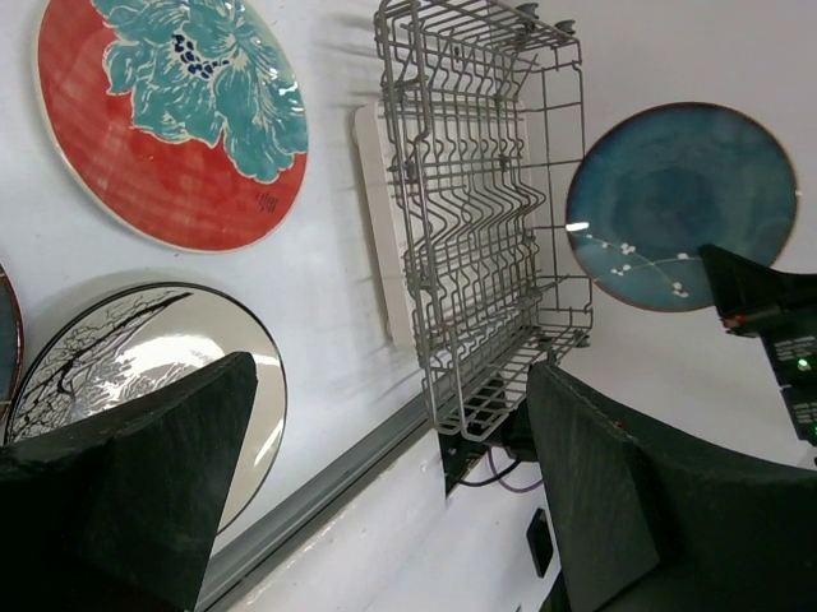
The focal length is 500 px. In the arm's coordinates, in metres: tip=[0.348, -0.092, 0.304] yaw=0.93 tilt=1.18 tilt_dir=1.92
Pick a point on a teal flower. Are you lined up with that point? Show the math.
Teal flower: pixel (202, 69)
Where the gripper would land, going straight down: (52, 334)
Gap right in the picture: about 0.102 m
Gap up in the picture: about 0.208 m
Picture right, in the arm's axes = (cos(yaw), sin(yaw)) = (cos(0.93), sin(0.93)) = (0.598, 0.802)
Picture up, in the arm's axes = (-sin(yaw), cos(yaw)) = (-0.802, 0.598)
Move = gap right * picture right + gap up * picture up = 0.102 * (0.598, 0.802) + 0.208 * (-0.802, 0.598) = (-0.106, 0.206) m
New position = tip + move = (0.348, -0.092) + (-0.106, 0.206) = (0.242, 0.114) m
Distance to move = sqrt((-0.106)^2 + 0.206^2) = 0.232 m
Lined up (within 0.02 m)? 0.232 >= 0.02, so no
